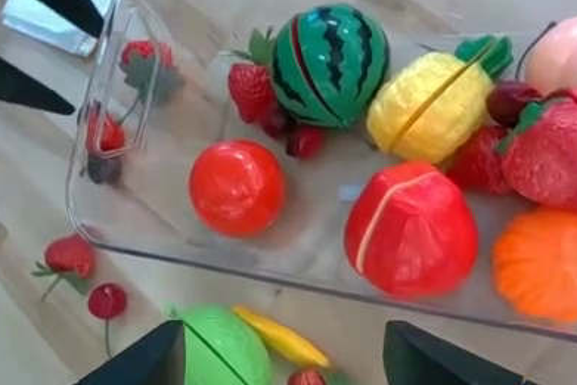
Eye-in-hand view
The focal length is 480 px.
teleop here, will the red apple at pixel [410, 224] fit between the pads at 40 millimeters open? No.
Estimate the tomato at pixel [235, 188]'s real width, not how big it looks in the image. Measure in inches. 2.1 inches.
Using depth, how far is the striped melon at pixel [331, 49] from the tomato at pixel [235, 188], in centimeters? 8.5 centimeters.
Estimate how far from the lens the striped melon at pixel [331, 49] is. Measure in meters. 0.240 meters.
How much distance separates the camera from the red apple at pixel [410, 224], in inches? 8.1 inches.
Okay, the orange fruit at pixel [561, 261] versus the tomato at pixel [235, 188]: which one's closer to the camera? The orange fruit.
